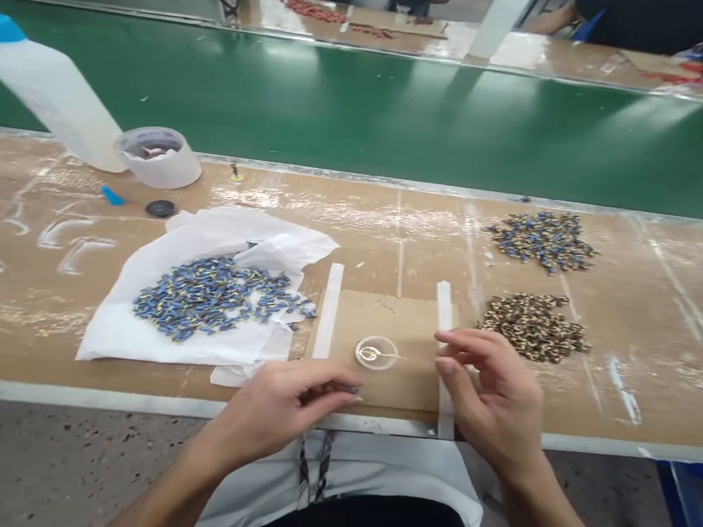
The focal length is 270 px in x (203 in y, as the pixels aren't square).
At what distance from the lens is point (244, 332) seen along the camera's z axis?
0.269 meters

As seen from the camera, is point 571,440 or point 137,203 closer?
point 571,440

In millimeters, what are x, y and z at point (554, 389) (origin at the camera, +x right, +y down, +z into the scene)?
(210, 174, 293)

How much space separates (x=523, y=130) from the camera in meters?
1.212

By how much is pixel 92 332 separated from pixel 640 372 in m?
0.579

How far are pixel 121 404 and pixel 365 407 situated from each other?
8.66 inches

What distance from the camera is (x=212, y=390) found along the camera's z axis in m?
0.238

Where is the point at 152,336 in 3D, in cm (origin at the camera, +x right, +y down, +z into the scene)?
(-19.3, 9.4, 24.8)

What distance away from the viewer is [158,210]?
1.085 feet

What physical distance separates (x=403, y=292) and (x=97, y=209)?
0.405 metres

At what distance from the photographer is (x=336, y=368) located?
22.0 cm

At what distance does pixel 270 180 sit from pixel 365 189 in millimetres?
141

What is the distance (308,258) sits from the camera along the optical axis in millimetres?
288

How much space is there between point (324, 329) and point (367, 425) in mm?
121

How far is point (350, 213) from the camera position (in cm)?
38.6

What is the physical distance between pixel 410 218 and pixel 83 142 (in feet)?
1.371

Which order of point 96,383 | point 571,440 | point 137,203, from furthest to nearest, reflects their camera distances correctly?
point 137,203 > point 571,440 > point 96,383

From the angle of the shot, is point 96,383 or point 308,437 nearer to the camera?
point 96,383

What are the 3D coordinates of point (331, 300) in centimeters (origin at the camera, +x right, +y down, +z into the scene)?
(-2.4, 5.6, 30.6)

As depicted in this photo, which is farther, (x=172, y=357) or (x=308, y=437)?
(x=308, y=437)

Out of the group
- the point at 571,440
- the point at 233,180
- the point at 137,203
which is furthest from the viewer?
the point at 233,180

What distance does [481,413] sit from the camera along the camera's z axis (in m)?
0.206

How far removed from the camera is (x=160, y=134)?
350 mm
